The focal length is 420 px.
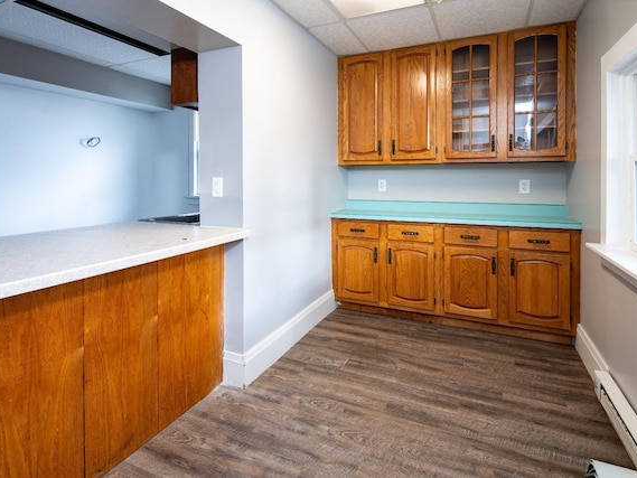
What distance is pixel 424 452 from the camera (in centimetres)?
172

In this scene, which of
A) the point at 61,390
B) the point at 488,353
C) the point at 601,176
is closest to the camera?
the point at 61,390

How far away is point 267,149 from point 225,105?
0.35 m

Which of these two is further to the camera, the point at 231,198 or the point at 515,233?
the point at 515,233

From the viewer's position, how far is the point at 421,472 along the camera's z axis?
1599 millimetres

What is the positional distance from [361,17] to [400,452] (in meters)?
2.54

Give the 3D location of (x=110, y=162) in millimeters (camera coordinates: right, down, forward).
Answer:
(-2455, -897, 4846)

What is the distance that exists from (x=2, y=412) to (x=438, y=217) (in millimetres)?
2810

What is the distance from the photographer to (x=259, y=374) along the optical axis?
2.39m

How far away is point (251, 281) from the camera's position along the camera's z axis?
233cm

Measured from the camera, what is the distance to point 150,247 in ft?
5.25

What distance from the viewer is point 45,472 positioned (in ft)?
4.45

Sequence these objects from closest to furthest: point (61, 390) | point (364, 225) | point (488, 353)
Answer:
point (61, 390)
point (488, 353)
point (364, 225)

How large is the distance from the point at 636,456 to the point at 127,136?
532 centimetres

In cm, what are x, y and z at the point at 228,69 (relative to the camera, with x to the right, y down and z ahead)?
(-48, -90, 220)

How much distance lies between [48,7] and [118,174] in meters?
2.47

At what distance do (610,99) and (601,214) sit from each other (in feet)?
1.93

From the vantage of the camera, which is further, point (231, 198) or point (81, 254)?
point (231, 198)

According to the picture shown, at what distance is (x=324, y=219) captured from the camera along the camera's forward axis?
3412 mm

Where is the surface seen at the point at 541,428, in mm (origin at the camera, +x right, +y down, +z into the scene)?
(997, 848, 1888)

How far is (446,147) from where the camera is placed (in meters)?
3.27

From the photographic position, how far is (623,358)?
191 centimetres
